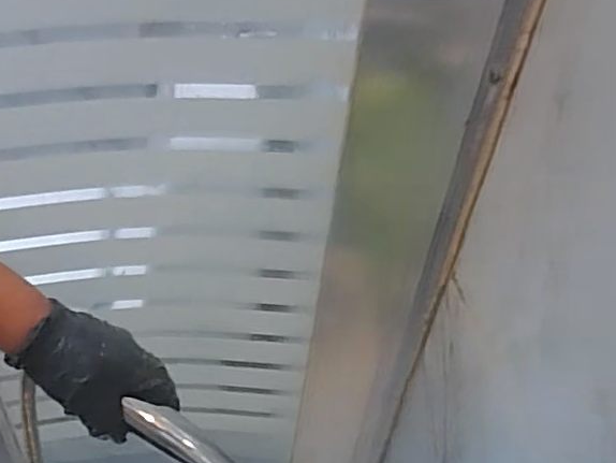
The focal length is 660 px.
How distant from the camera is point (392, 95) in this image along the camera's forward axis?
0.787 meters

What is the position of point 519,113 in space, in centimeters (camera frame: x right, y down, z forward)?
(11.0, -6.3, 39.8)

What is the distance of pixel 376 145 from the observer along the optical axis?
828 millimetres

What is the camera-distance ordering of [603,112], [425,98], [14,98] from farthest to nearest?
1. [425,98]
2. [14,98]
3. [603,112]

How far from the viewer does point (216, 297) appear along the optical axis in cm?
54.1

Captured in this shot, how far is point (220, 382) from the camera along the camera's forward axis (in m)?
0.619

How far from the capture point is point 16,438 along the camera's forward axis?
61.6 centimetres

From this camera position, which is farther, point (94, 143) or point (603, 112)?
point (94, 143)

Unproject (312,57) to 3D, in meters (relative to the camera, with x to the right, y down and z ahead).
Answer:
(-0.001, -0.102, 0.410)

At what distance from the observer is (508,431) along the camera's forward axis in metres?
0.425

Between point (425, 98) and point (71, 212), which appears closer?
point (71, 212)

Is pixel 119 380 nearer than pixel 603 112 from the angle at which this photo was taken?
No

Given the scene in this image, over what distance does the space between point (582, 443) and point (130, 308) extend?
341mm

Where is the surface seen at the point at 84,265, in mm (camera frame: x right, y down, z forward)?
(-177, 27, 498)

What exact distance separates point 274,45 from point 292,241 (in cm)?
15.6

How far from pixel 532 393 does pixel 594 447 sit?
55 millimetres

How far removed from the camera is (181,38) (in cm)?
39.9

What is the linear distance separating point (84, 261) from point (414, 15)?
48.4 cm

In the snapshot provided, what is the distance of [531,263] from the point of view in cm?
39.5

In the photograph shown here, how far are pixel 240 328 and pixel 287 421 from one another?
0.484 ft

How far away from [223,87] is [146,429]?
0.782ft

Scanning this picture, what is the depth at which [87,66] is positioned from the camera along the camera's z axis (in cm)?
39.7

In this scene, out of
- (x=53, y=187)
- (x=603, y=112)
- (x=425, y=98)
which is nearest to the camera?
(x=603, y=112)
